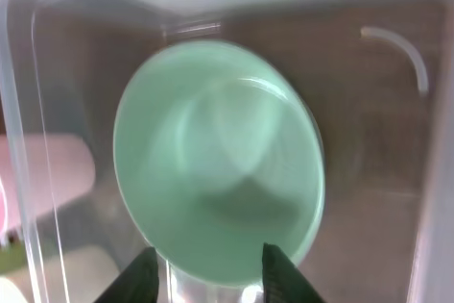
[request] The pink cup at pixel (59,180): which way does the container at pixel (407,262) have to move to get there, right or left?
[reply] left
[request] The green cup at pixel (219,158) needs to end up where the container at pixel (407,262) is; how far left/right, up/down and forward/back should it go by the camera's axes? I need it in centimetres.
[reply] right by 9.0, down by 5.0, back by 4.2
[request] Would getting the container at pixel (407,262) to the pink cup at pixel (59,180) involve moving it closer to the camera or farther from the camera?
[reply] farther
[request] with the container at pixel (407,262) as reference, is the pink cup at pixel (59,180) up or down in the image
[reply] up
